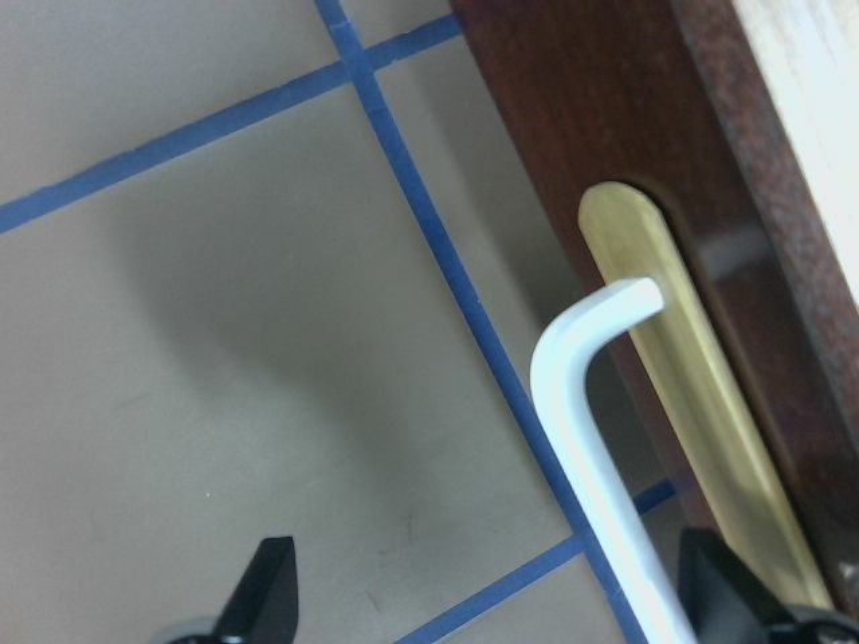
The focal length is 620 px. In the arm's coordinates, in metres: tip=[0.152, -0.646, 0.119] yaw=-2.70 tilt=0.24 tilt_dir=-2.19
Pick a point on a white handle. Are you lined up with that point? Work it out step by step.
White handle: pixel (580, 332)
Where the gripper would land: (406, 454)
Gap right in the image ≈ 0.016 m
Gap up in the image ≈ 0.055 m
Image right, in the arm's axes = (cos(yaw), sin(yaw)) = (cos(-2.70), sin(-2.70)) = (-0.904, -0.427)
Image up, in the arm's axes = (-sin(yaw), cos(yaw)) = (0.427, -0.904)
Move = gap right × image right + gap up × image up = 0.016 × (-0.904, -0.427) + 0.055 × (0.427, -0.904) = (0.009, -0.057) m
New position = tip + move = (0.152, -0.646) + (0.009, -0.057) = (0.161, -0.703) m
Length of the move = √(0.009² + (-0.057)²) = 0.058 m
Lined up (within 0.02 m)? 0.058 ≥ 0.02, so no
